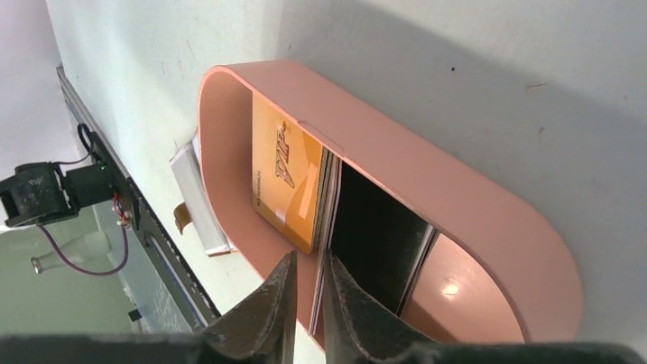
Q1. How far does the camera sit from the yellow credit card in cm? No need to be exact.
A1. The depth is 18 centimeters.

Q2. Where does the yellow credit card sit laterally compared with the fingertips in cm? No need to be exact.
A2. Just about 1 centimeter to the left.

